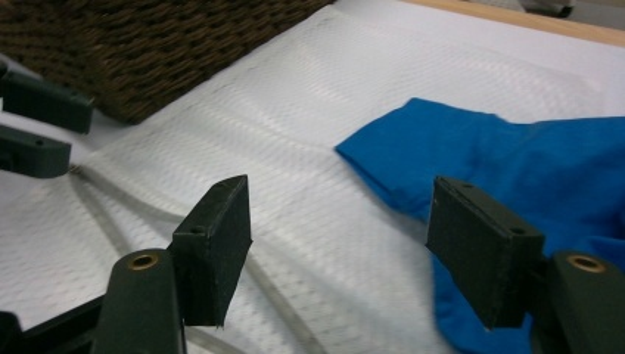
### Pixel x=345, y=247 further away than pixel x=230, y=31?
No.

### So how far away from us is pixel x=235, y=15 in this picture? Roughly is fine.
About 11 inches.

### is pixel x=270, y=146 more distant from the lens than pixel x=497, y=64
No.

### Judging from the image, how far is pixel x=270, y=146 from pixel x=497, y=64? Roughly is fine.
About 8 inches.

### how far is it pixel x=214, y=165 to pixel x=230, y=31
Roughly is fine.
About 6 inches.

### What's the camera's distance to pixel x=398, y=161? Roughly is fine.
About 8 inches.

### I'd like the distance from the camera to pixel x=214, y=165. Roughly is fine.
About 9 inches.

